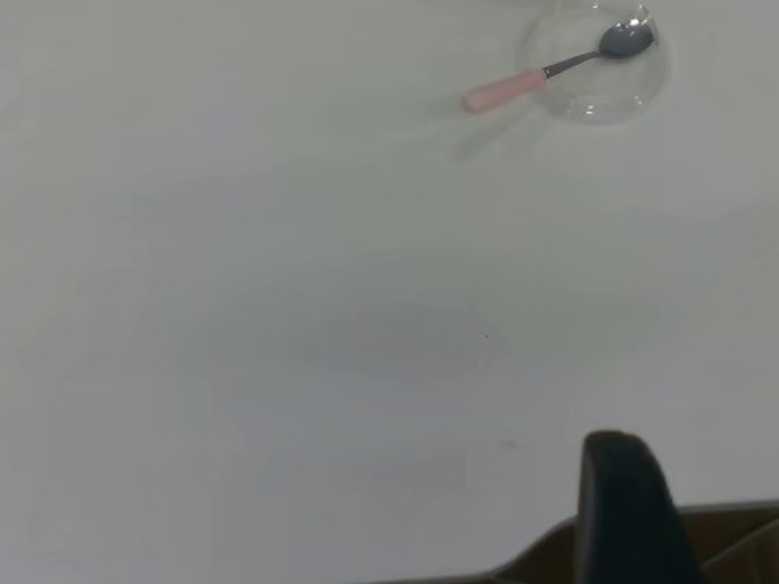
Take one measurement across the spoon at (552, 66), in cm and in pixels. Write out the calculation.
Physical size ≈ 12.4 cm
Edges: (462, 100), (650, 30)
Size in pixels = √((650 - 462)² + (100 - 30)²) = 201 px
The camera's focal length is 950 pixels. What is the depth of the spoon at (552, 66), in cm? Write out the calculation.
Distance = focal length × physical size / size in pixels = 950 × 12.4 / 201 = 58.6 cm
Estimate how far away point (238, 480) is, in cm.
46.6
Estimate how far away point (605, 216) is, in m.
0.530
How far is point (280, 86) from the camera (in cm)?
56.8
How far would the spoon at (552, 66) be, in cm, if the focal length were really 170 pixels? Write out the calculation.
Distance = focal length × physical size / size in pixels = 170 × 12.4 / 201 = 10.5 cm
